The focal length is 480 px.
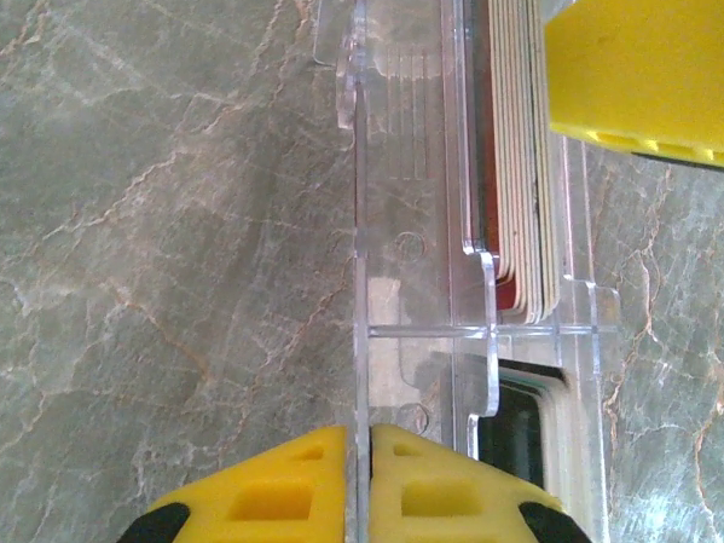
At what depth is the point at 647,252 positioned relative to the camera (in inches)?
9.45

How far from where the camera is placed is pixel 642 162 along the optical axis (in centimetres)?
24.6

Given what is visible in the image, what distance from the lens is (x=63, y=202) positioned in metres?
0.14

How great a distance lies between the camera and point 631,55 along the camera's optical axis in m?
0.10

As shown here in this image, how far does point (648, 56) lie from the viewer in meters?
0.10

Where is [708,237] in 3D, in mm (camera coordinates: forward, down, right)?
(262, -19, 192)

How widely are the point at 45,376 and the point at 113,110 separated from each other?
3.21 inches

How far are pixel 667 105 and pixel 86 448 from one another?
16.8 cm

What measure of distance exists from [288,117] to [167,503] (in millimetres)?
136

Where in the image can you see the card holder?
(400,166)

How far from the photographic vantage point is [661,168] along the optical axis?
0.826ft

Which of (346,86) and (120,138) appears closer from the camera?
(120,138)

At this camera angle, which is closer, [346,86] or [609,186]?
[346,86]

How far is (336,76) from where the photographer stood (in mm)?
179

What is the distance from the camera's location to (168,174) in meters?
0.15

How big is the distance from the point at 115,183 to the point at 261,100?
5.6 cm

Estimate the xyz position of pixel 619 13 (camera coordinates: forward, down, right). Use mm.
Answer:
(102, -55, 55)

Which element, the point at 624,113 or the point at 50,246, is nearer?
the point at 624,113
